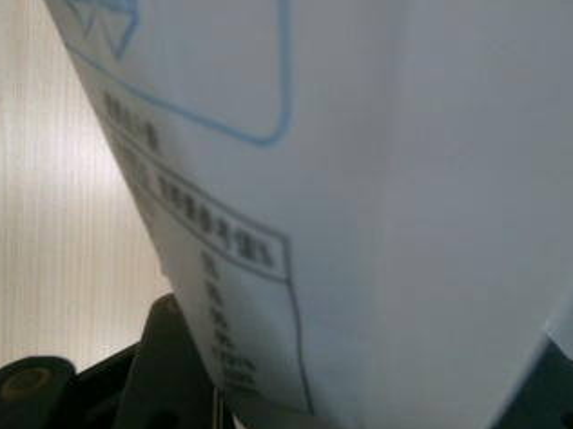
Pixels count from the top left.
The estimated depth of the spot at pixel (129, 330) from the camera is 354 mm.
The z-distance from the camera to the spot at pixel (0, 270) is 182 mm.
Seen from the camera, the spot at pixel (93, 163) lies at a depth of 259 mm.
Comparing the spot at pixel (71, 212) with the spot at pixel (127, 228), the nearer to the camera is the spot at pixel (71, 212).
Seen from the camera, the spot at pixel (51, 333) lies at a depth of 229 mm.
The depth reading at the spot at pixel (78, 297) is 259 mm.
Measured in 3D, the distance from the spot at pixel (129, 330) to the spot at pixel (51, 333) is 130 mm.
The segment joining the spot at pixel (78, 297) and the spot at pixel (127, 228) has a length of 82 mm.
